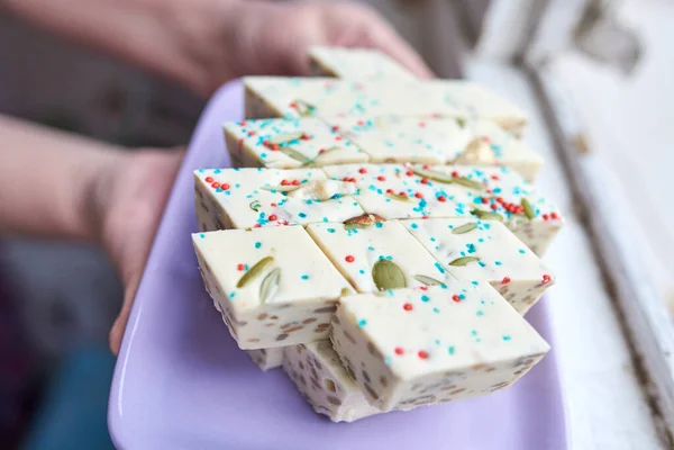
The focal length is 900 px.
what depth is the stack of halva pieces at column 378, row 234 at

around 12.3 inches

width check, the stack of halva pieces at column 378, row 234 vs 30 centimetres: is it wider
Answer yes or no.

no

